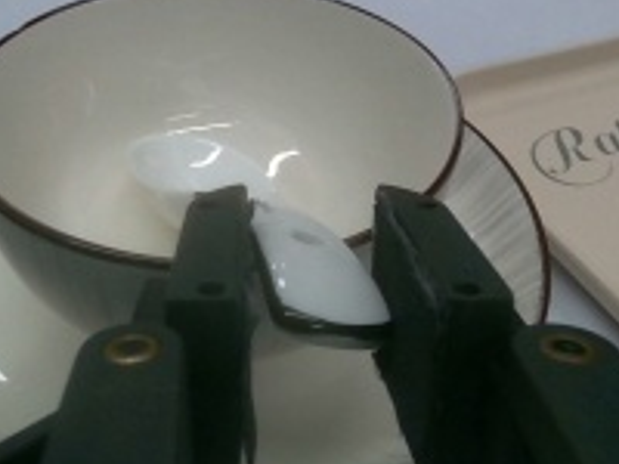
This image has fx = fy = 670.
Q: 7 cm: is the spot at (41, 258) farther than that from the camera? Reply YES or NO.
A: YES
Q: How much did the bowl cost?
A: I can't tell the bowl's price from a photo.
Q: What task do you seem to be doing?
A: Handling a spoon at a bowl
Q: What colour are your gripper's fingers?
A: Black or very dark
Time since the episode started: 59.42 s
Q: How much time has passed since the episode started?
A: 59.42 s
Q: How much distance separates the camera from the spoon near (295, 261)? Measure in centimetres. Tell me briefly.
A: Its depth is about 9.2 cm.
